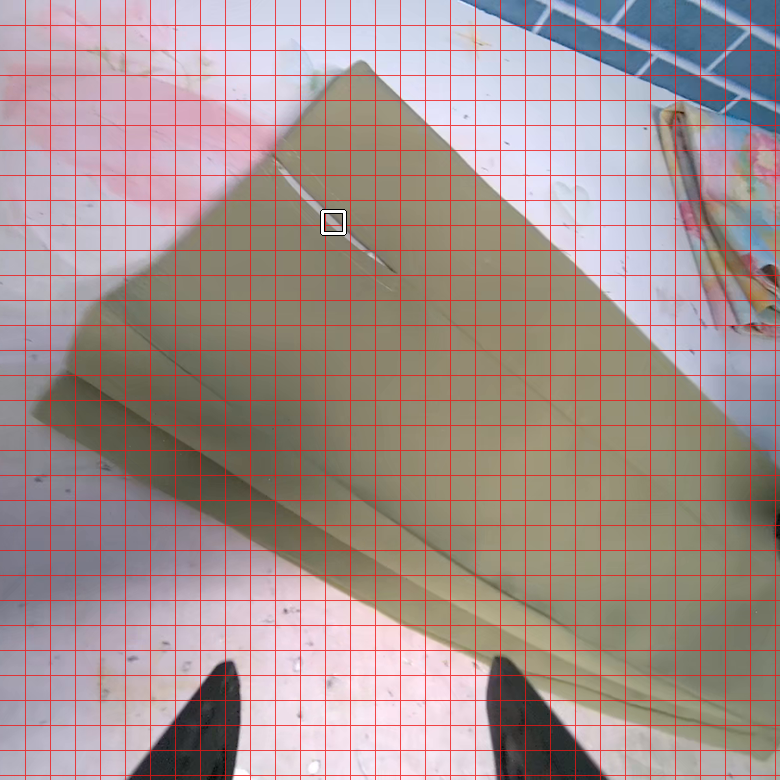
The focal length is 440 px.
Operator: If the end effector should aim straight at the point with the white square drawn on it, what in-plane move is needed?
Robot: Left by 1.1 centimeters, up by 7.3 centimeters.
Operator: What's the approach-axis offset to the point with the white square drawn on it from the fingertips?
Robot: 18.6 centimeters.
